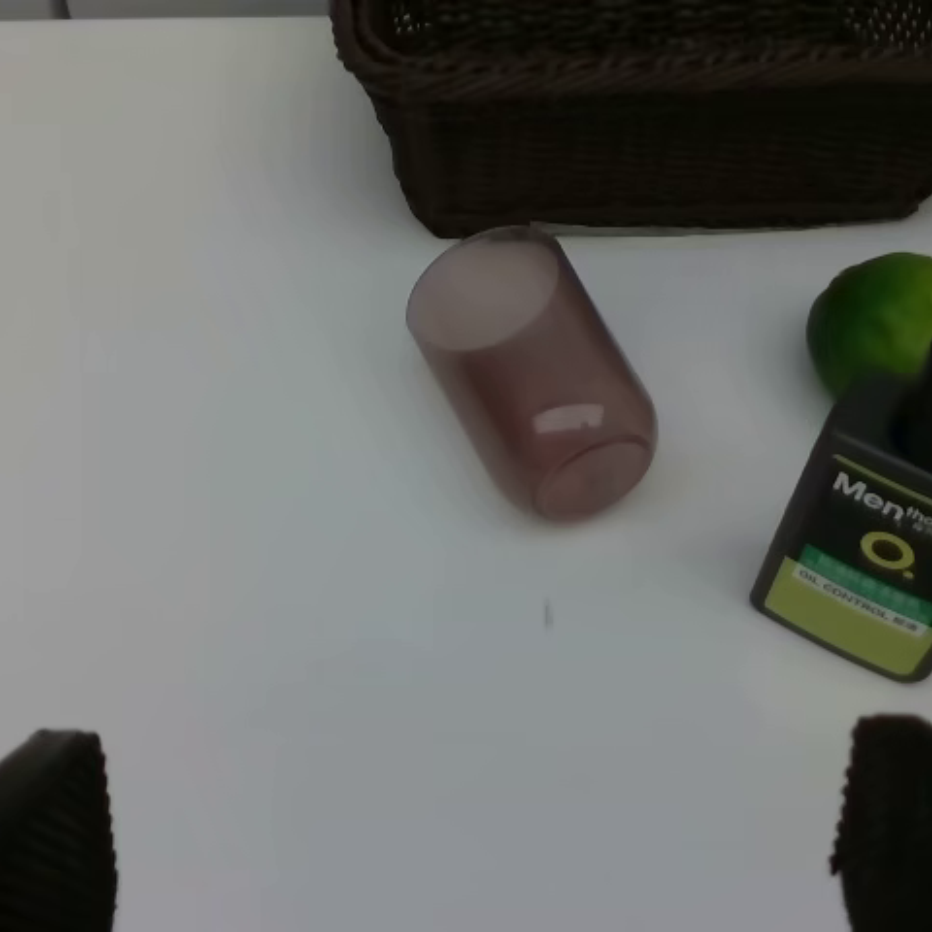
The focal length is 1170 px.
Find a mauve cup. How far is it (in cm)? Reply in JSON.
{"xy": [531, 381], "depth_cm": 40.8}
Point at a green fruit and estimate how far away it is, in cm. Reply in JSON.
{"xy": [890, 313], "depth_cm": 44.1}
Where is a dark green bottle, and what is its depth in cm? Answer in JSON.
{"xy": [901, 556], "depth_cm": 35.2}
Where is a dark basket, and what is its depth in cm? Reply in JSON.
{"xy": [686, 148], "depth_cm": 48.7}
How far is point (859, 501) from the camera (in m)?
0.346
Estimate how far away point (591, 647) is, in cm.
41.3
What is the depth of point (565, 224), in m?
0.531
